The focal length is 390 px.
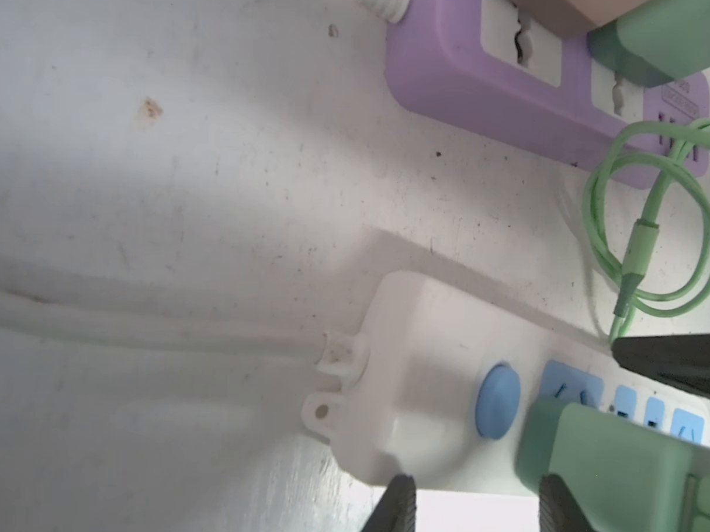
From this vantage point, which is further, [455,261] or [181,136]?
[455,261]

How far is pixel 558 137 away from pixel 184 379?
0.137 meters

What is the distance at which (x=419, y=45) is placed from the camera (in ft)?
0.365

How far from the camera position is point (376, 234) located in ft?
0.417

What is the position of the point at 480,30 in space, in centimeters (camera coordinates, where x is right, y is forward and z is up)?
(3.6, 10.6, 6.2)

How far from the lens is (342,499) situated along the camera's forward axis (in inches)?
4.81

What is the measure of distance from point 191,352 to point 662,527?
11.8 cm

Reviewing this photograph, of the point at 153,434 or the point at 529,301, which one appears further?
the point at 529,301

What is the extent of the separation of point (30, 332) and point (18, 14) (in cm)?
6.0

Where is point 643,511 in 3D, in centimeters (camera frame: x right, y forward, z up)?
(6.7, 7.6, -5.5)

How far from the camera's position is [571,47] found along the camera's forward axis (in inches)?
4.66

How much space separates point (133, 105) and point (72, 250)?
0.108ft

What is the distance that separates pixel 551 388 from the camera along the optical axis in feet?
0.373

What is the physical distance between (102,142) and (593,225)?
16.5 centimetres

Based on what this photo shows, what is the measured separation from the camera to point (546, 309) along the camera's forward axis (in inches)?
6.02

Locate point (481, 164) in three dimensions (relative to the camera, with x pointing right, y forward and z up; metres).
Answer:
(0.049, 0.142, 0.036)

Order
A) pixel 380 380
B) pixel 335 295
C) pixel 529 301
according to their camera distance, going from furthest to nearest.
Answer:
pixel 529 301
pixel 335 295
pixel 380 380

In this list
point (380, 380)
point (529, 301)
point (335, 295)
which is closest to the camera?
point (380, 380)

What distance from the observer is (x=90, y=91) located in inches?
4.16

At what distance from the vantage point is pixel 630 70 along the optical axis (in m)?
0.122

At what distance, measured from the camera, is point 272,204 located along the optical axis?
117 millimetres

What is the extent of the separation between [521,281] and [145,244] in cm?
12.0

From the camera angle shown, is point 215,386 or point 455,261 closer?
point 215,386
